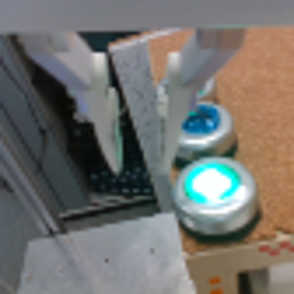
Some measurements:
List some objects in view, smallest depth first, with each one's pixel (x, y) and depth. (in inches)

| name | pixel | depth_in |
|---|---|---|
| round silver push light | [211, 194] | 11.3 |
| round silver push light | [208, 131] | 13.5 |
| gray metal plate | [134, 257] | 31.3 |
| gray metal plate | [131, 61] | 49.6 |

